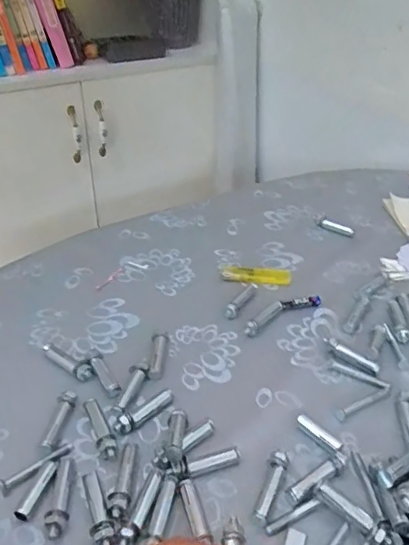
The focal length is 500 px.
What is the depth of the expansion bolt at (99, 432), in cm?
40.3
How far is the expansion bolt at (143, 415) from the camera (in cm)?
41.1
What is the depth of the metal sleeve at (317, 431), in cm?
39.6
